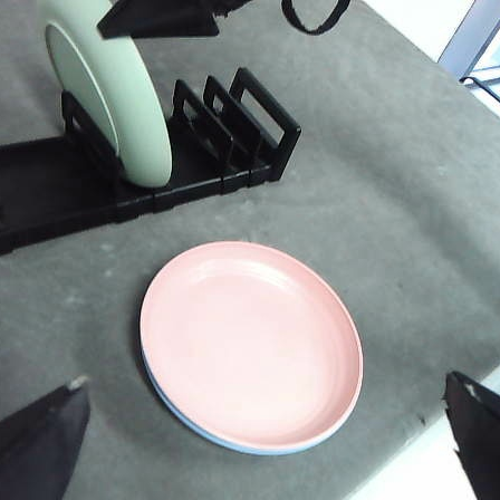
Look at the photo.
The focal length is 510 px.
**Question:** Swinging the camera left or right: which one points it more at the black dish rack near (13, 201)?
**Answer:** left

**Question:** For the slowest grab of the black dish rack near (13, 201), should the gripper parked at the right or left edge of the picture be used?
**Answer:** right

